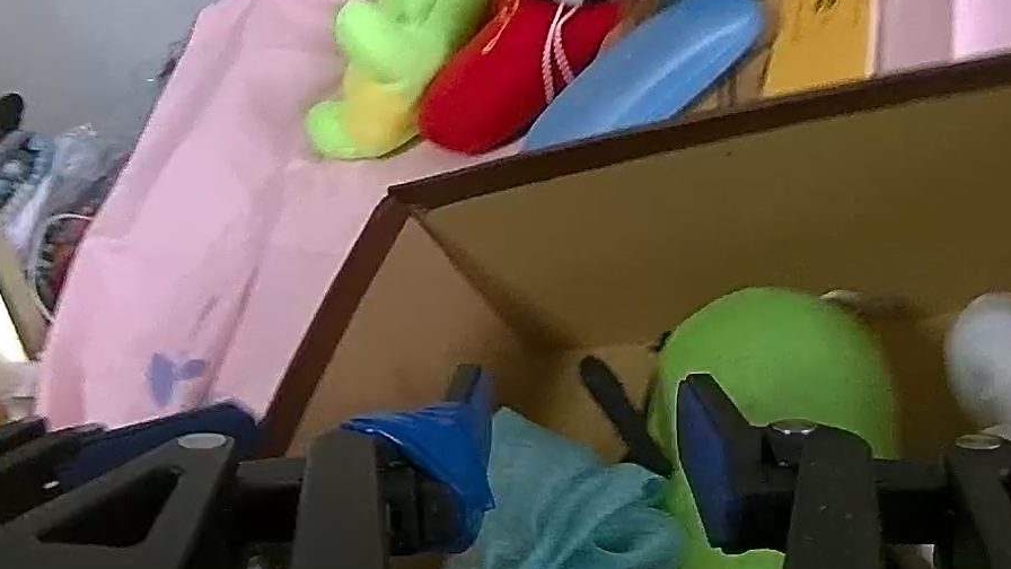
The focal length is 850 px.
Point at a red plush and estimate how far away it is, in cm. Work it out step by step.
Position in the image: (534, 44)
Edges: (456, 151), (558, 5)
Apparent size = sqrt((558 - 456)**2 + (151 - 5)**2) = 178 px
Real size ~ 11.2 cm
Depth = focal length * real size / apparent size = 850 * 11.2 / 178 = 53.5 cm
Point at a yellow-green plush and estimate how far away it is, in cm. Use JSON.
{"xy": [396, 38], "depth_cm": 52.9}
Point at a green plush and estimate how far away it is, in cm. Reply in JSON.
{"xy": [784, 355], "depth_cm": 22.6}
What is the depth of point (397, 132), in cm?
56.4
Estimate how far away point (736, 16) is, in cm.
43.5
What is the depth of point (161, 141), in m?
0.649
